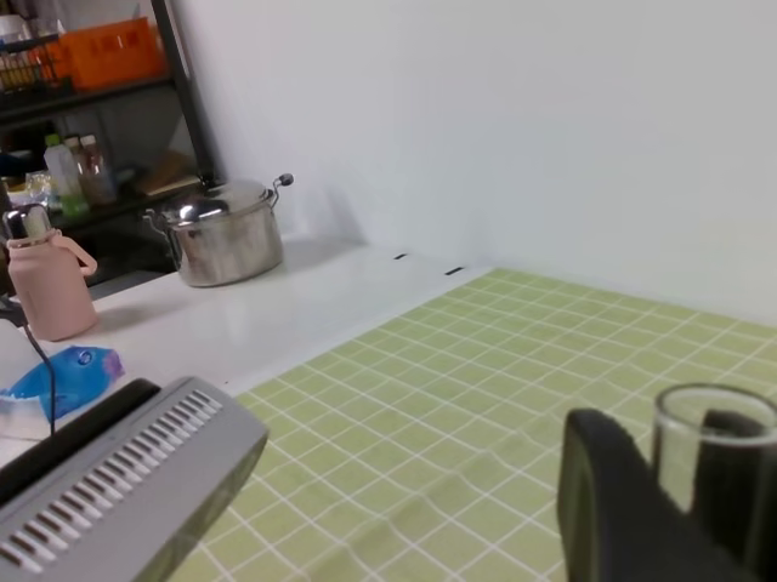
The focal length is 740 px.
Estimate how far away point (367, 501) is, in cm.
61.8
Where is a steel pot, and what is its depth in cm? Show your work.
Pixel: (222, 235)
Edges: (216, 188), (245, 277)
Size in pixels = sqrt((245 - 216)**2 + (277 - 188)**2) = 94 px
Physical size ~ 18.1 cm
Depth = focal length * physical size / size in pixels = 740 * 18.1 / 94 = 142.5 cm
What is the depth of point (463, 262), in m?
1.184
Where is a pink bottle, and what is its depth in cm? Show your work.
Pixel: (46, 273)
Edges: (27, 205), (78, 333)
Size in pixels = sqrt((78 - 27)**2 + (333 - 205)**2) = 138 px
Physical size ~ 21.9 cm
Depth = focal length * physical size / size in pixels = 740 * 21.9 / 138 = 117.4 cm
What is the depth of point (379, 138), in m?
1.266
